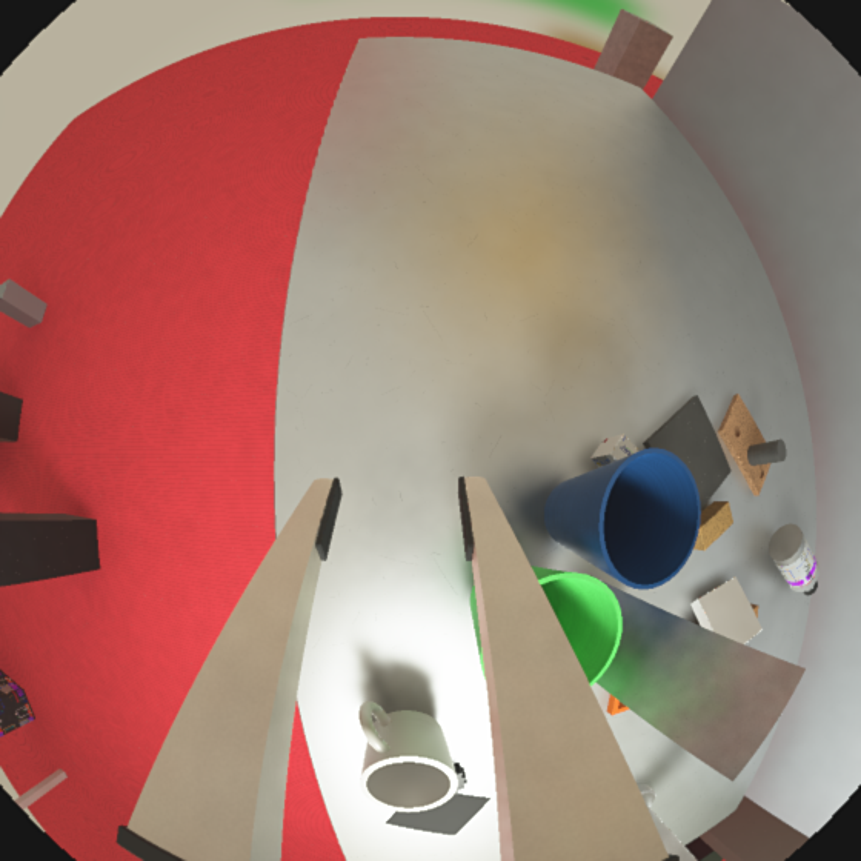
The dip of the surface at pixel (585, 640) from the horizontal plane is 82°.
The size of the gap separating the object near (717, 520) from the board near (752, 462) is 6.8 cm.
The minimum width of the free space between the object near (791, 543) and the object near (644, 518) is 29.7 cm.
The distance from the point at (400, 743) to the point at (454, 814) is 18.7 cm.
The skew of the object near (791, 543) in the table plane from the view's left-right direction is 38°.
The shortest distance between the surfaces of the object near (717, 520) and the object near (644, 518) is 10.7 cm.
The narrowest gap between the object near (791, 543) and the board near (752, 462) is 7.8 cm.
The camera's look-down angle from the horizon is 79°.
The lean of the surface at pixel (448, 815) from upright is 90°.
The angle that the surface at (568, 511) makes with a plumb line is 7°.
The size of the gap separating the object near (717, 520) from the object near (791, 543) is 13.4 cm.
